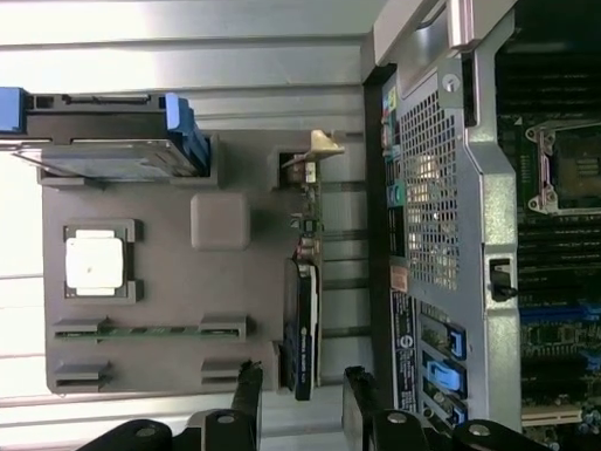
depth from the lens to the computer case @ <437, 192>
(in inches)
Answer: 10 inches.
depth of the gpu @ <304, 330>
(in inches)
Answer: 12 inches.
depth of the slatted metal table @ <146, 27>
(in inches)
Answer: 14 inches.
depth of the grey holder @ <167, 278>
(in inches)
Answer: 14 inches.
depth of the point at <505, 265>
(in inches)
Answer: 8 inches.
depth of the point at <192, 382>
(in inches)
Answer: 14 inches.
